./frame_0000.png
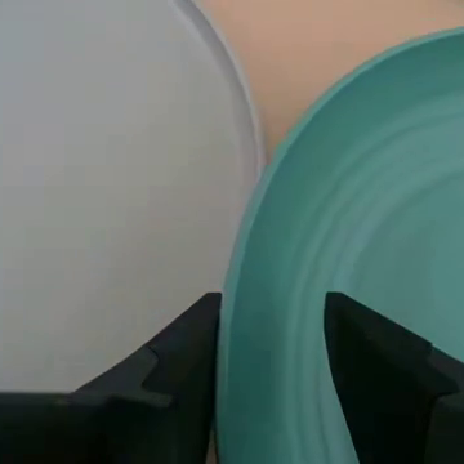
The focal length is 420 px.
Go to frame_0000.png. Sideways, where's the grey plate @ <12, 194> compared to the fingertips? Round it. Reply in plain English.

It's 8 cm left.

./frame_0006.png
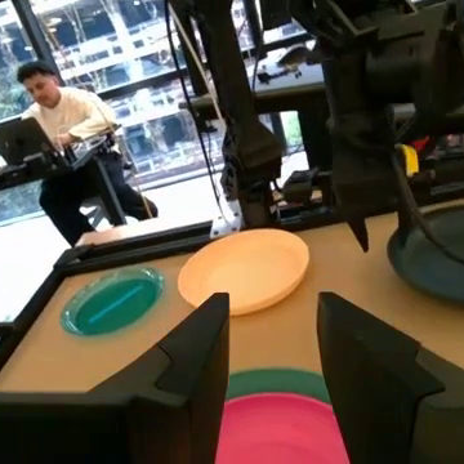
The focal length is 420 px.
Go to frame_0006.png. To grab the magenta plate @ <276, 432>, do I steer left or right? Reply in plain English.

I'd say right.

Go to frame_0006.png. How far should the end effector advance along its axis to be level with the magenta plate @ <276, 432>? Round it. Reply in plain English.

About 18 cm along the axis.

